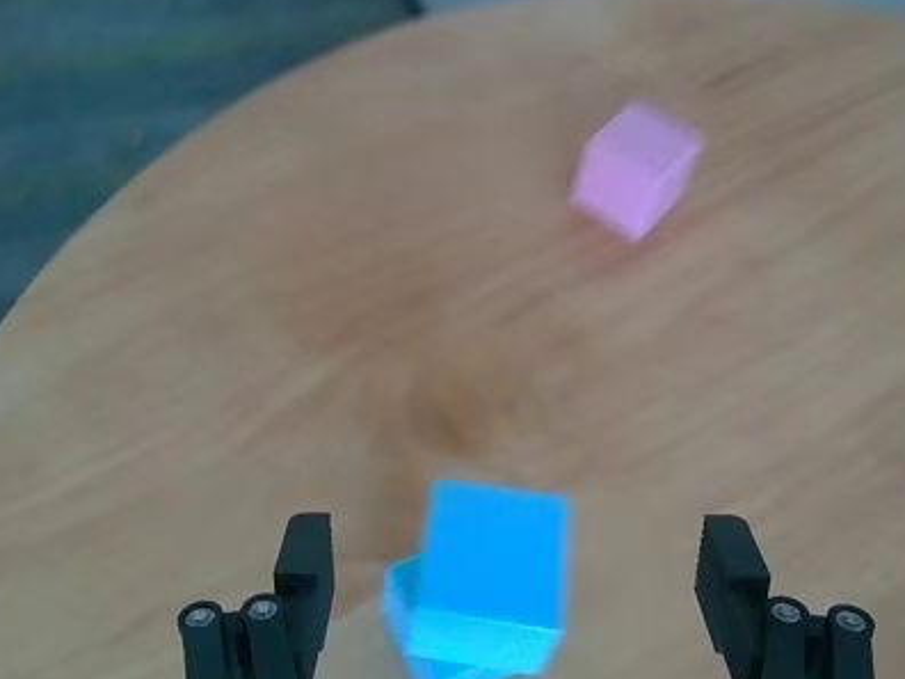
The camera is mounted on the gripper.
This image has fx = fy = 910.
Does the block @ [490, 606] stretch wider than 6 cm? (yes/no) No
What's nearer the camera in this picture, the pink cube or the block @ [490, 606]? The block
